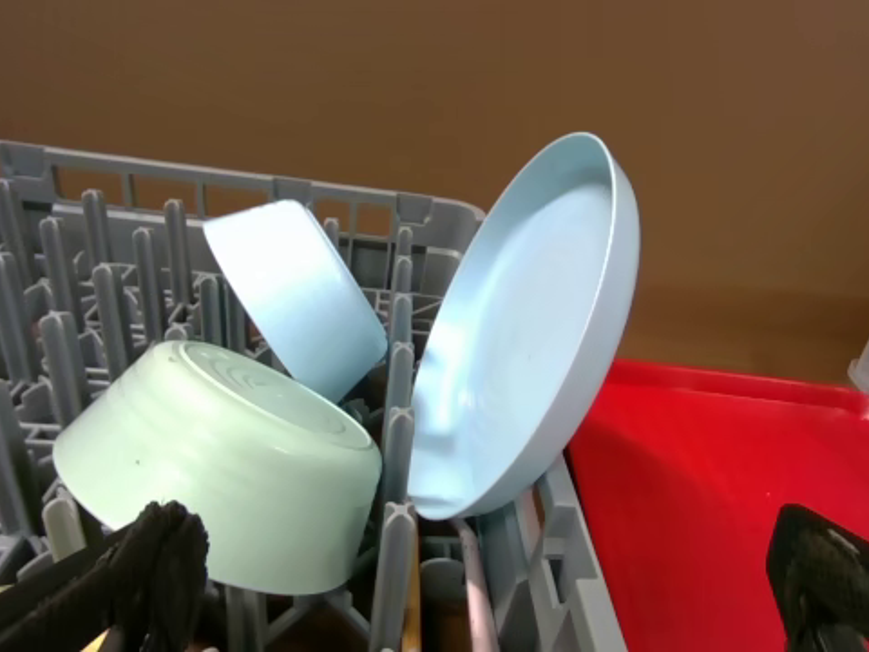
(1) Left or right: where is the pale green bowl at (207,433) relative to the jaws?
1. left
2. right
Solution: 1
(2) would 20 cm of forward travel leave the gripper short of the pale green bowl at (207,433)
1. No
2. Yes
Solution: 1
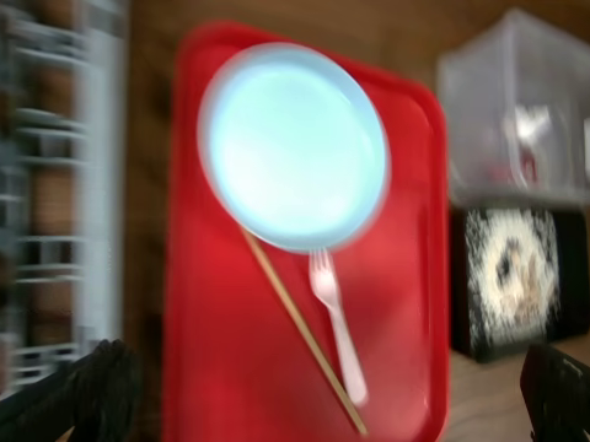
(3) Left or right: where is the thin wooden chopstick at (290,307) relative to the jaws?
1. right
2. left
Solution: 2
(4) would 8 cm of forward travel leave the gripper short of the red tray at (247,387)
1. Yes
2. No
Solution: 1
